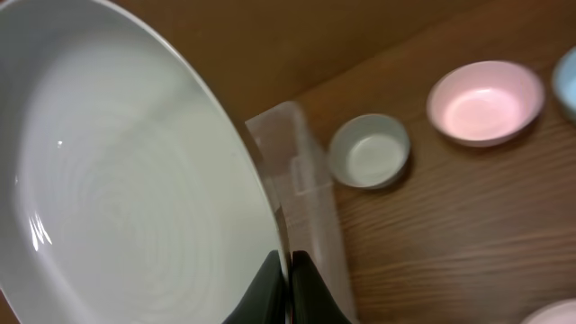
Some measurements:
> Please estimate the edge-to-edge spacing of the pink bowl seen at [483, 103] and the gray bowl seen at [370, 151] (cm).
3.5
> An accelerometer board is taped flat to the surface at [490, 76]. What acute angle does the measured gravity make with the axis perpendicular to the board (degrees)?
59
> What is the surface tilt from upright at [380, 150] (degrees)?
88
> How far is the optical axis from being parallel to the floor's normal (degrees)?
41
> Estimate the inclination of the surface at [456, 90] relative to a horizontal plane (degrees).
57
